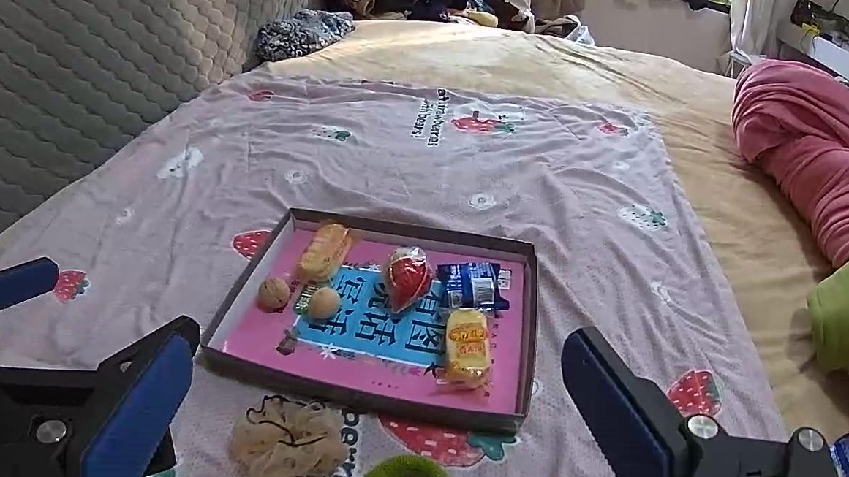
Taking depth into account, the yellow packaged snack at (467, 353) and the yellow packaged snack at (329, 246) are 205mm apart.
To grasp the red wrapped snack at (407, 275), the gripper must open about 49mm.
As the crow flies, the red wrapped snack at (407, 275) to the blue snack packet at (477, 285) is 75mm.
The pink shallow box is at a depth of 411mm.
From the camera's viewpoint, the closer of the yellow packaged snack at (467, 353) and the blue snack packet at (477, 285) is the yellow packaged snack.
